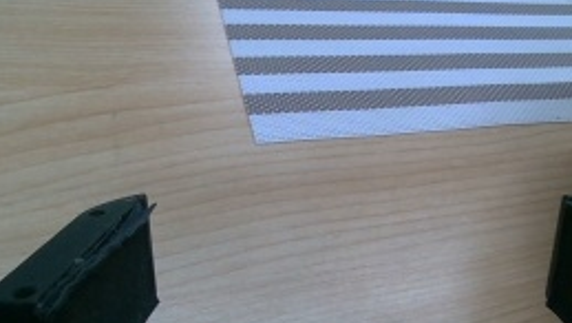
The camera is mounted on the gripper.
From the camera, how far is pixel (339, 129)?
18.8 centimetres.

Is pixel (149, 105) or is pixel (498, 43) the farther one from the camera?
Pixel (498, 43).

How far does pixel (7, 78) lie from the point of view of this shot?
17.8 centimetres.

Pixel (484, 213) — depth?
17.4 centimetres.

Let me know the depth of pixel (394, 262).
15.4 centimetres.

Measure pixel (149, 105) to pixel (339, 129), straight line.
7.2 centimetres.

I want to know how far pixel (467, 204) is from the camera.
17.5 centimetres.

